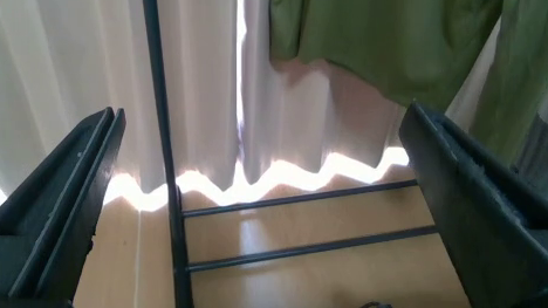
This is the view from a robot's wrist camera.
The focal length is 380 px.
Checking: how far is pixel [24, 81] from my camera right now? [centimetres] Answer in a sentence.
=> The depth of pixel [24, 81] is 79.0 centimetres.
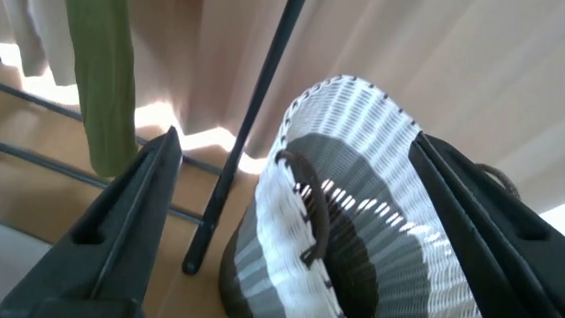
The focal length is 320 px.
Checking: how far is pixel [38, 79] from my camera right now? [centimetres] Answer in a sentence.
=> The depth of pixel [38, 79] is 82.4 centimetres.
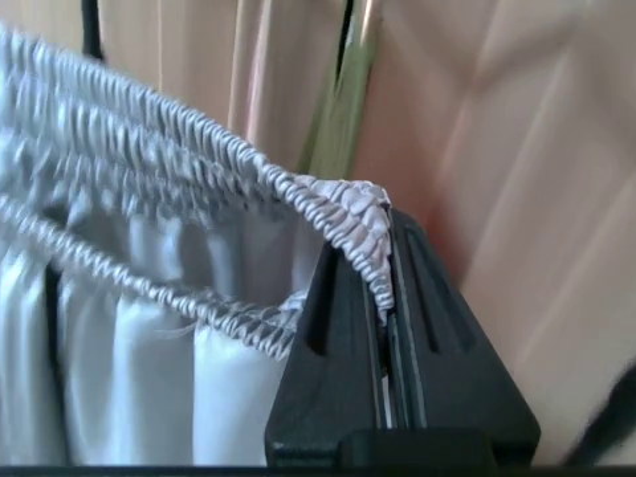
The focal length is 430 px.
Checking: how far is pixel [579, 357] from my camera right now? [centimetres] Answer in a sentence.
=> The depth of pixel [579, 357] is 47.9 centimetres.
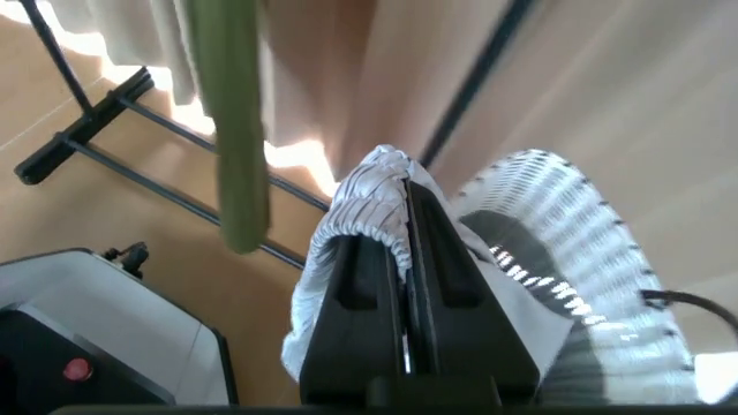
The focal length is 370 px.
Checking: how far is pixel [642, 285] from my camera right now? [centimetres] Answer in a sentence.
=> The depth of pixel [642, 285] is 47.7 centimetres.
